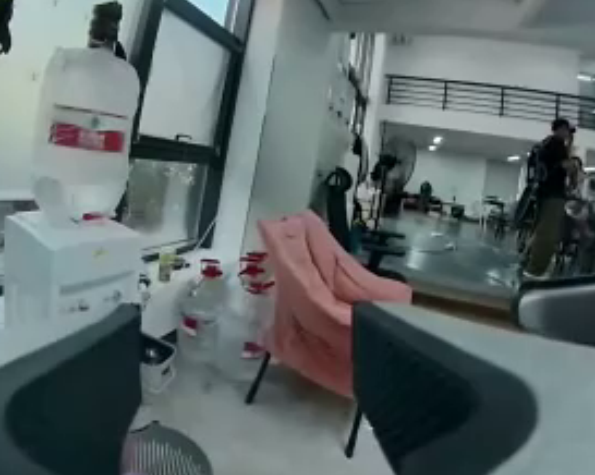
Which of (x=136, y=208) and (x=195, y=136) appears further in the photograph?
(x=195, y=136)

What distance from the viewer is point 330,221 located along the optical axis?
2303 millimetres

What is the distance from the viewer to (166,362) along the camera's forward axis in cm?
133.7

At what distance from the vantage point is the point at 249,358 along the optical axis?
1.62 metres

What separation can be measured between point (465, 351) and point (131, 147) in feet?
5.59

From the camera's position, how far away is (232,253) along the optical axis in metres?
2.32

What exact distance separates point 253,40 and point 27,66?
158.6 centimetres

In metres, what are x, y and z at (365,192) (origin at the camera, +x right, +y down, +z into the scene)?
(1.022, -0.647, 4.953)

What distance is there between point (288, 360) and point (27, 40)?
1669 mm

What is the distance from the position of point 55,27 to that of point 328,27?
279.7cm

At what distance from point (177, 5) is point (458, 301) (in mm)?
3149

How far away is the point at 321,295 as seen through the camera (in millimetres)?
1321

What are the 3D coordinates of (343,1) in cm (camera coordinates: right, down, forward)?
(54.8, -239.8, 283.3)

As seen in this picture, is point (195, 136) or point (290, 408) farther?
point (195, 136)

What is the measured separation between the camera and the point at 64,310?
0.71 m

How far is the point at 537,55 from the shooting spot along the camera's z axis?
4795 mm

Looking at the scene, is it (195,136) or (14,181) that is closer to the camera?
(14,181)

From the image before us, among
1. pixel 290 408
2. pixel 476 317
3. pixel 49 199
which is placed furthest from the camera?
pixel 476 317

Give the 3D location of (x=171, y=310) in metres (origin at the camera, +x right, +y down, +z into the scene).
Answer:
(-0.656, 0.409, 1.715)

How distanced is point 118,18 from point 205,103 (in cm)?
130.4

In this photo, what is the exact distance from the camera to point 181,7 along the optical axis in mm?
1428

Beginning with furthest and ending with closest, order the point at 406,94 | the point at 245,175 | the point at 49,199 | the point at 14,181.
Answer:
the point at 406,94 → the point at 245,175 → the point at 14,181 → the point at 49,199

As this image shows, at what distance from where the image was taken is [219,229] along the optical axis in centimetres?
234.0
